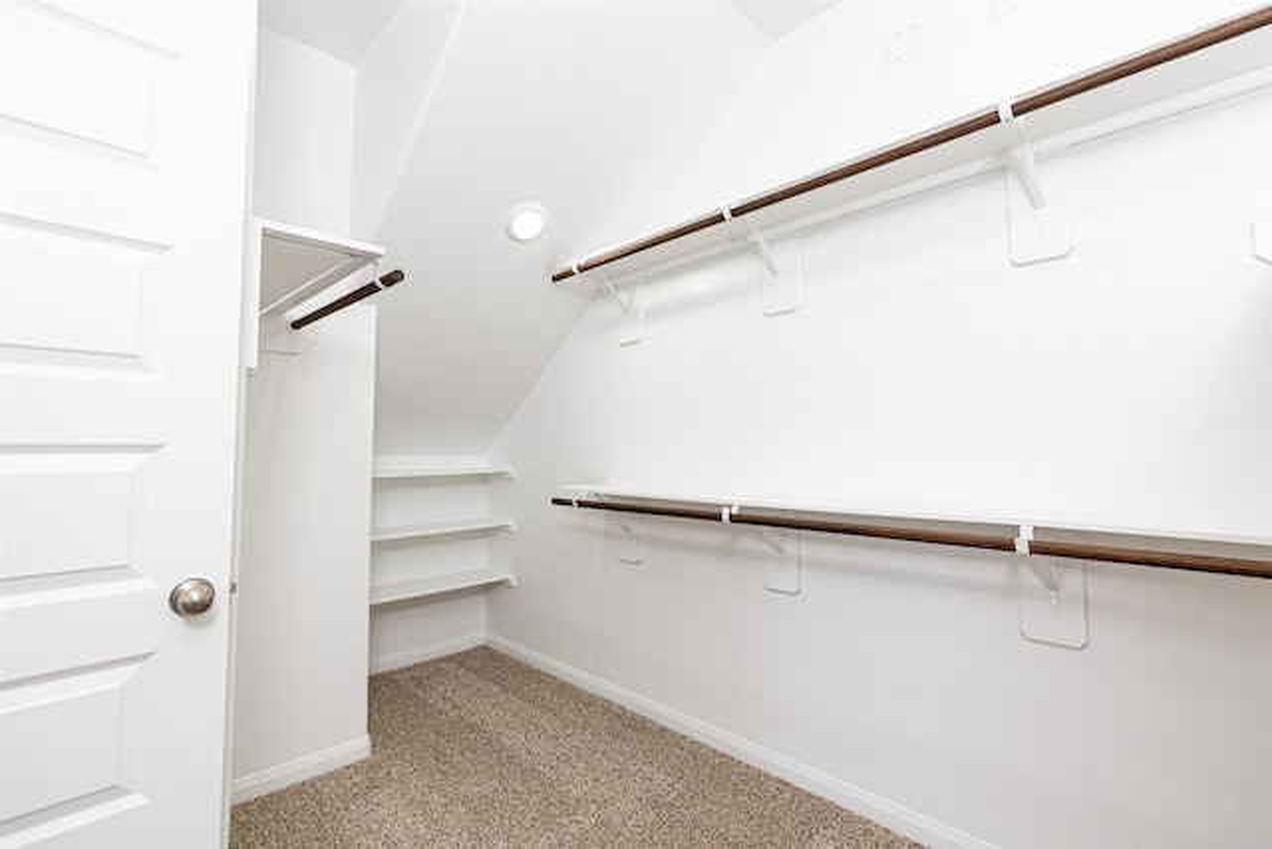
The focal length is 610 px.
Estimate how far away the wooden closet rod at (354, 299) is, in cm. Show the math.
Endpoints: (291, 329), (405, 272)
True size ≈ 34.6 cm
Size in the image = √((405 - 291)² + (329 - 272)²) = 127 px
Depth = focal length · true size / size in the image = 610 · 34.6 / 127 = 166.2 cm
